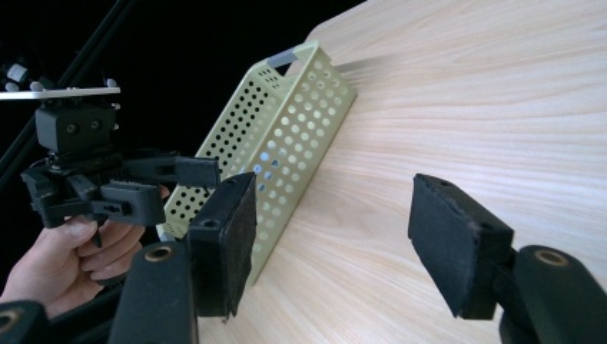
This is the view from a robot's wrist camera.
How much farther into the scene does the spot at pixel (460, 128) lie than the spot at pixel (546, 252) in centimetres? 18.6 centimetres
Please tell me the depth of the spot at pixel (549, 118) as seen from the camera. Answer in centimetres. 20.2 centimetres
how much further is the spot at pixel (385, 131) than the spot at pixel (546, 181) from the cam
Answer in centimetres. 13.3 centimetres
Give me the range from the camera to the spot at pixel (23, 52). Answer in centimetres. 83.1 centimetres
